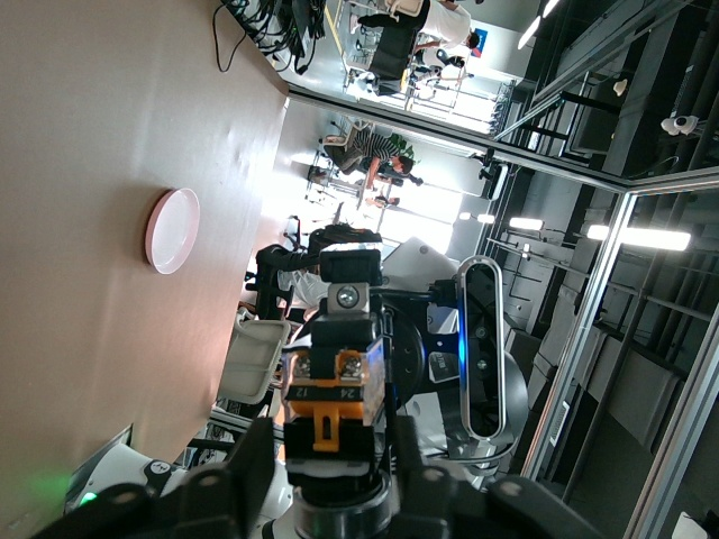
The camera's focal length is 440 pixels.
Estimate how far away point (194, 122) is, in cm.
91.8
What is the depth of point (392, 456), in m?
0.191
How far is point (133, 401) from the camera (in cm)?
98.0
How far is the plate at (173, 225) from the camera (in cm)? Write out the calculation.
Actual span ≈ 18.2 cm
Opposite edges: (161, 273), (182, 189)
Span in pixels = sqrt((182 - 161)^2 + (273 - 189)^2) = 87 px
Depth = focal length * actual span / span in pixels = 440 * 18.2 / 87 = 92.0 cm
